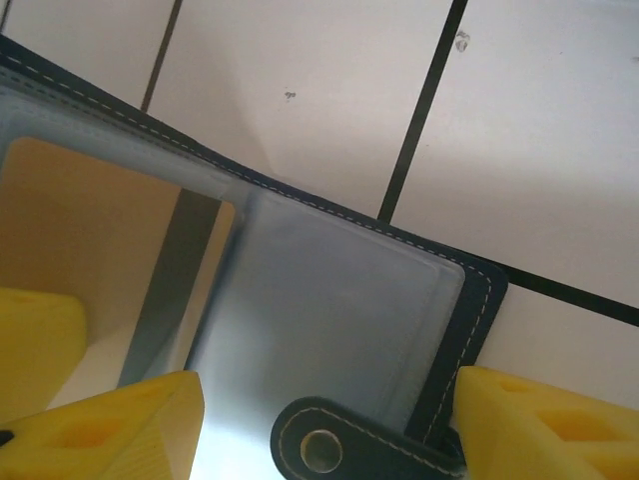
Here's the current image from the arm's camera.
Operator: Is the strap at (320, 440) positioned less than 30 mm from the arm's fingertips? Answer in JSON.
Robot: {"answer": true}
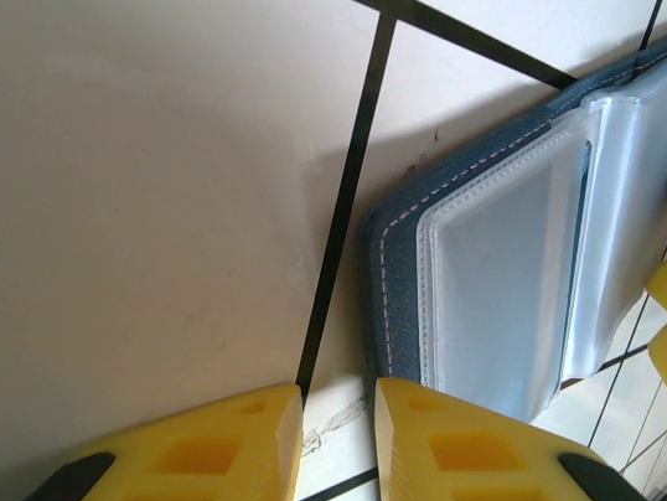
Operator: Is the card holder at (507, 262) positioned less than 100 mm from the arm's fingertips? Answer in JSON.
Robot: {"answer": true}
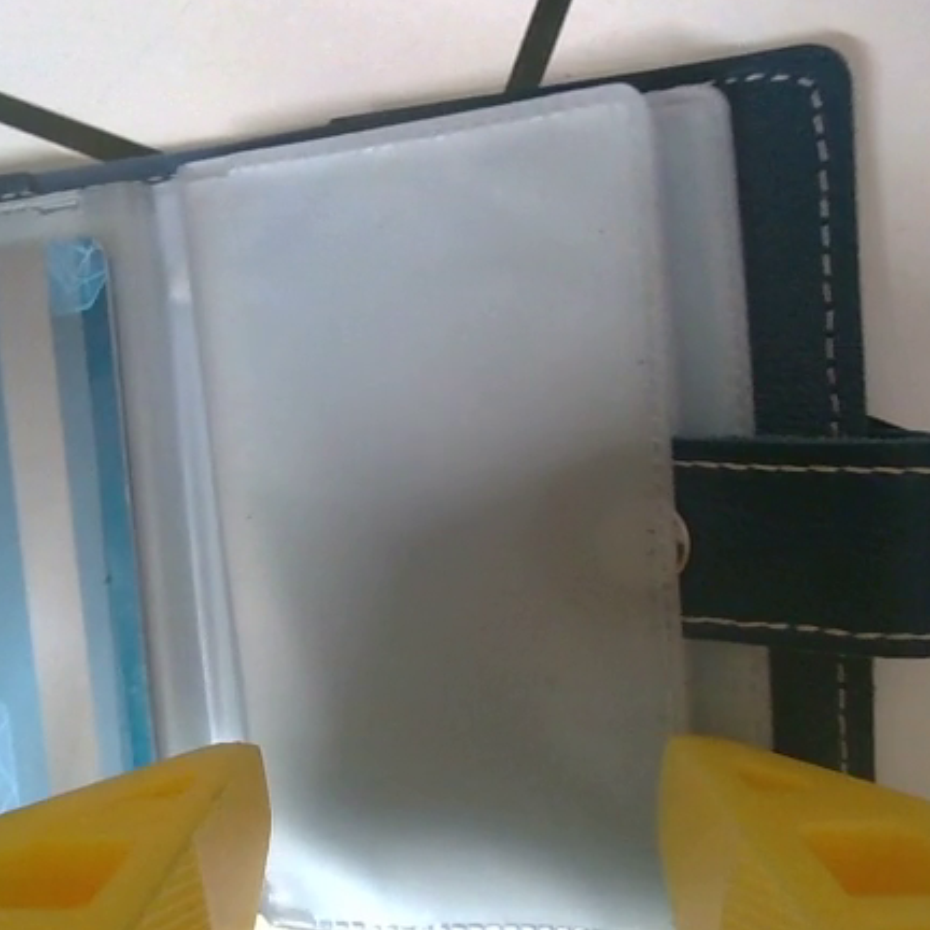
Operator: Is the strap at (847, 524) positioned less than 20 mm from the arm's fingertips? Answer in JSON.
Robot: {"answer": false}
